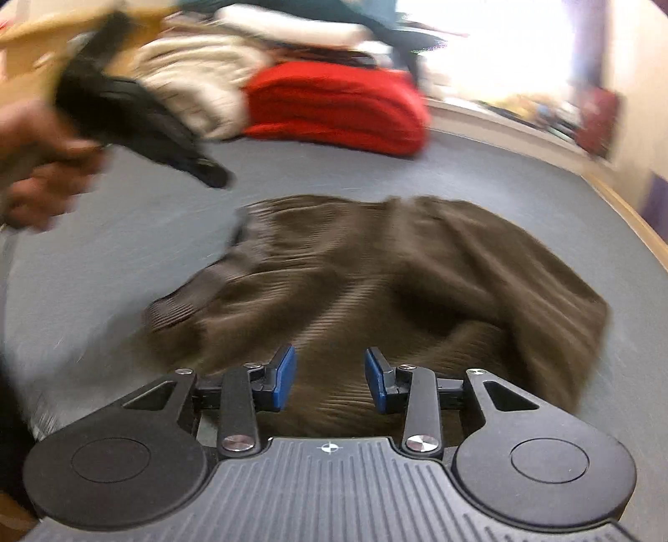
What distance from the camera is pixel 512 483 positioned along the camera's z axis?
0.139ft

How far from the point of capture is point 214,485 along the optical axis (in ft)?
0.145

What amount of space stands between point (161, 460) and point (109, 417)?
2.3 cm

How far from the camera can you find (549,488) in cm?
3.9

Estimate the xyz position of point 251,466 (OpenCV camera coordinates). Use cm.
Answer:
(-1.7, 3.5, 5.1)

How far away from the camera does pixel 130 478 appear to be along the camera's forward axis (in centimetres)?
4.0

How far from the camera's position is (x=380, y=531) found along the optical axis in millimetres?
37

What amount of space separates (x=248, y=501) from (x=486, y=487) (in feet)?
0.140

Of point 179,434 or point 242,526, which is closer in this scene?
point 242,526

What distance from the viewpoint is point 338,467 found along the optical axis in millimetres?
52

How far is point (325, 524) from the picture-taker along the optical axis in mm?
38

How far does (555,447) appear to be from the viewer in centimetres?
4.9

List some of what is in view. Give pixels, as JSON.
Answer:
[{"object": "red folded quilt", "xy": [334, 109]}]

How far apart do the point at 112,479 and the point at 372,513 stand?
4.9 centimetres

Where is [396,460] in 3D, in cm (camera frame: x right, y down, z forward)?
(1.2, 3.5, 5.4)

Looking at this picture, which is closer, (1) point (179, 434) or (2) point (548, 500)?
(2) point (548, 500)
